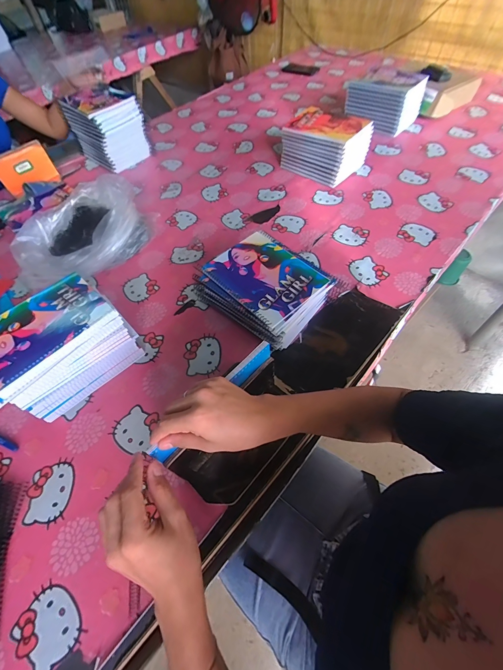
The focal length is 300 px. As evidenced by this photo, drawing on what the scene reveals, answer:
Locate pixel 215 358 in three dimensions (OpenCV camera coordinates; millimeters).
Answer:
(-69, 45, 569)

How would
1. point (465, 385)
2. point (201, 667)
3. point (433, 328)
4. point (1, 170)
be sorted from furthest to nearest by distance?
point (433, 328), point (465, 385), point (1, 170), point (201, 667)

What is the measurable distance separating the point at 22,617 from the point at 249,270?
1.958 feet

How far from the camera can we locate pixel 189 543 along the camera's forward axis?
0.295m

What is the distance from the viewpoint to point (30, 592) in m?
0.396

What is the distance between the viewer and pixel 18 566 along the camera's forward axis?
1.348 feet

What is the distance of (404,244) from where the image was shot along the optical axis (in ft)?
2.328

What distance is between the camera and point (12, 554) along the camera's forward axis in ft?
1.373

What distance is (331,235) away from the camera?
74.9cm

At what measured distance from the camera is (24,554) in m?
0.418

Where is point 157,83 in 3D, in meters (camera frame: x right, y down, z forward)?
(-0.675, -1.807, 2.128)

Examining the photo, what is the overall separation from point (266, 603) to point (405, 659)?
0.397 meters

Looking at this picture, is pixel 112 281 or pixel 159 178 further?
pixel 159 178

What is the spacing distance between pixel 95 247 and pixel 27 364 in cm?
34.0

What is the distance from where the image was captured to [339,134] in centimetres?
77.8

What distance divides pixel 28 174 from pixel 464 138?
1.459 m

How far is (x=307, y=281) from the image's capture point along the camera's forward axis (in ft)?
1.759

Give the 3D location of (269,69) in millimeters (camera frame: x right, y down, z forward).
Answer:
(89, -1334, 1487)

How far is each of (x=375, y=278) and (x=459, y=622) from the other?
0.581 m

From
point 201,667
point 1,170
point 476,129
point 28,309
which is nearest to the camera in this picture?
point 201,667

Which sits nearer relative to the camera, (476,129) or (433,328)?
(476,129)

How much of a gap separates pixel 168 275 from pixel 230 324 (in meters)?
0.219

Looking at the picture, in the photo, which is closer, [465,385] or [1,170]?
[1,170]
